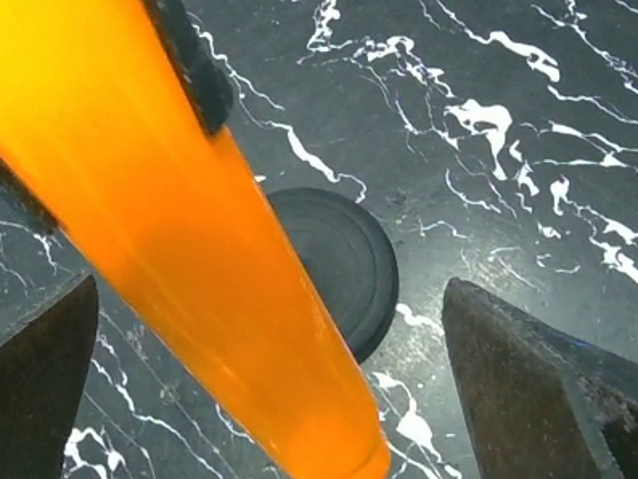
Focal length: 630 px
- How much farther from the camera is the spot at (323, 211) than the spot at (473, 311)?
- About 10.1 inches further away.
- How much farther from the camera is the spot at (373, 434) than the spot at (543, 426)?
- About 2.6 inches further away.
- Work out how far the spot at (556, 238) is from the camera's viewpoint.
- 14.4 inches from the camera.
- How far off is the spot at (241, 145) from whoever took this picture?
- About 16.2 inches from the camera.
